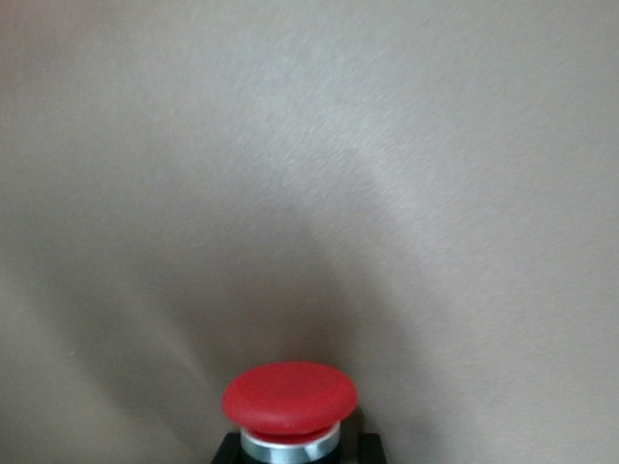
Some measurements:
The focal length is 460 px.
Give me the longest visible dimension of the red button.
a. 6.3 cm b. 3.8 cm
b
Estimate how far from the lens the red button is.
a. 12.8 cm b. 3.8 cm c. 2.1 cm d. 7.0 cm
a
